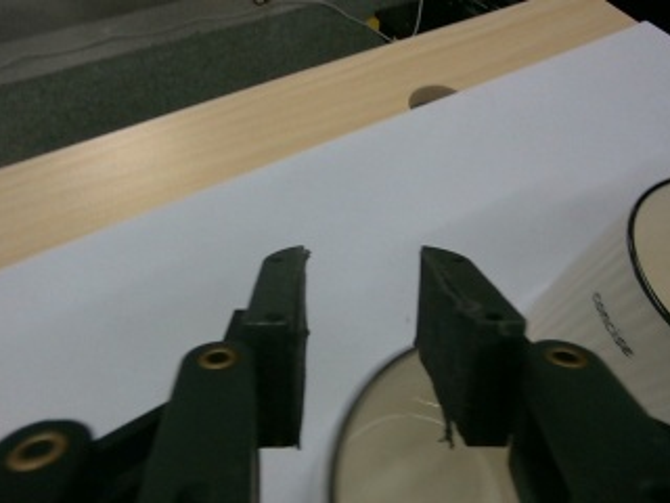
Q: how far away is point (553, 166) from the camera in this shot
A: Approximately 30.7cm.
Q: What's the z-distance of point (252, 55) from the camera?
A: Approximately 140.1cm.
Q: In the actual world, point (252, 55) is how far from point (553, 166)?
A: Approximately 129.0cm.
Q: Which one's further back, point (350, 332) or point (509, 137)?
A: Point (509, 137).
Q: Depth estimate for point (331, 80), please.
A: Approximately 36.9cm.
